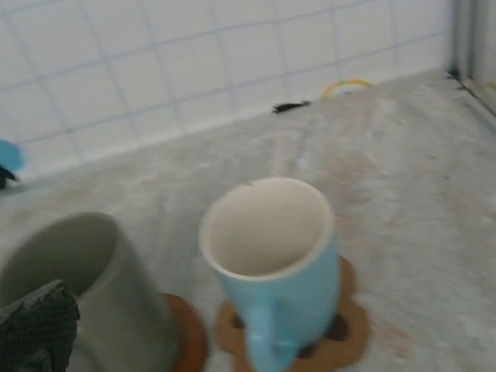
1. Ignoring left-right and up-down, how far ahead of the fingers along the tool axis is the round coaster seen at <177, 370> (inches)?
5.7 in.
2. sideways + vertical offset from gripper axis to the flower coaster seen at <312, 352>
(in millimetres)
Right: 14 mm / down: 200 mm.
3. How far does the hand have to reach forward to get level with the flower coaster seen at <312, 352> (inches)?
5.8 in.
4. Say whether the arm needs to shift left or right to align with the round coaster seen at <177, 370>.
Left.
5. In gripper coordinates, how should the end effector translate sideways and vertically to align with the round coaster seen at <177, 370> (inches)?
Left: 3.2 in / down: 8.5 in.
